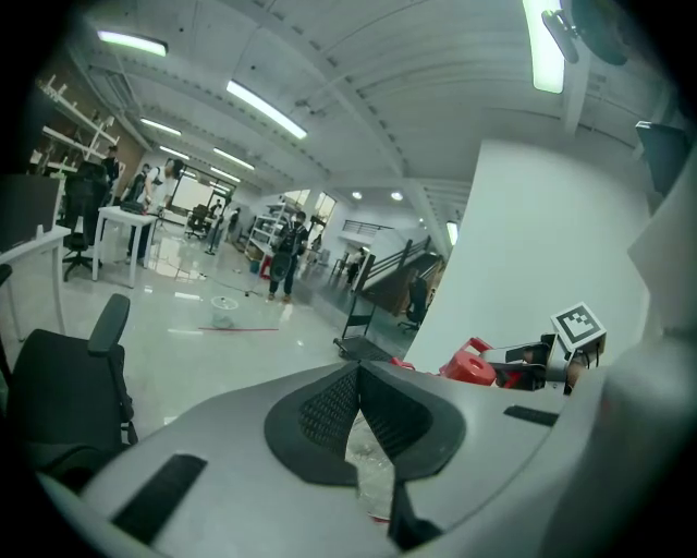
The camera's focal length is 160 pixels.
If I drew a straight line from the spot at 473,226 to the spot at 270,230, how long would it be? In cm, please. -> 463.4
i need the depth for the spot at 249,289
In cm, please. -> 270.2
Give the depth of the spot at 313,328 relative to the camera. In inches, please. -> 95.1
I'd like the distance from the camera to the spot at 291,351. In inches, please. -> 66.1
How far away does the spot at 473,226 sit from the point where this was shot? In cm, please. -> 90.8
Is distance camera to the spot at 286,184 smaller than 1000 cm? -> Yes.
